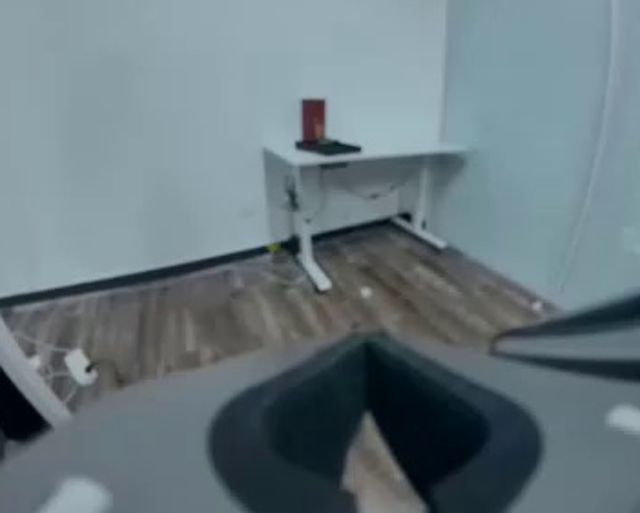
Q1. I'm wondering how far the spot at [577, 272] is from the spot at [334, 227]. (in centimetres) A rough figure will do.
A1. 161 centimetres

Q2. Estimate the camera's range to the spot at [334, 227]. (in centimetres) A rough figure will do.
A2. 205 centimetres

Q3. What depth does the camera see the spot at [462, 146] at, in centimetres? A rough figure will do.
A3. 149 centimetres

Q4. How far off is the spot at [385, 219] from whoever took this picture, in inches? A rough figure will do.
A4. 88 inches

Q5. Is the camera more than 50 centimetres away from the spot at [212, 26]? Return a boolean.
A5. true

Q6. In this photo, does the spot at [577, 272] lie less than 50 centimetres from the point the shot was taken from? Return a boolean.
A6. false

